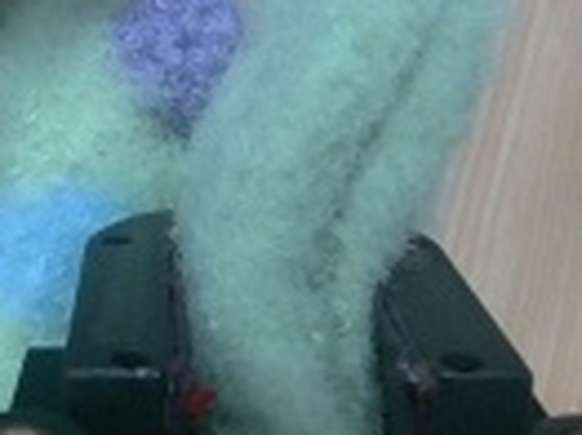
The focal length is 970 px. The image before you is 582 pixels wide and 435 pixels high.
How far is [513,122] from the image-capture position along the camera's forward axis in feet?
0.925

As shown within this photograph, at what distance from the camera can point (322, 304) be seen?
83 mm

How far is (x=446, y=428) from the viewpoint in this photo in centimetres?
7.3

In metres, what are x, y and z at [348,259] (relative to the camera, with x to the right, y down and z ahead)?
(0.005, 0.004, 0.085)

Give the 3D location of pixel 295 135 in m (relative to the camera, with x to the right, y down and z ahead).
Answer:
(0.000, -0.007, 0.083)

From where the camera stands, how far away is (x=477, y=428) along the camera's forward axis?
7.3 cm

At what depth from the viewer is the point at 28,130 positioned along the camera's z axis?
0.126m

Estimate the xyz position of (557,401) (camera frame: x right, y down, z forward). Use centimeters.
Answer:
(6.4, 4.5, 24.4)

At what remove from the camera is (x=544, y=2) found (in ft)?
0.977

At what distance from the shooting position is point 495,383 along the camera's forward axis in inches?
2.84

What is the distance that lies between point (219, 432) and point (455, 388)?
21 millimetres

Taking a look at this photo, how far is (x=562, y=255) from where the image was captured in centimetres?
26.1

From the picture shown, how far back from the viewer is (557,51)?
289 millimetres
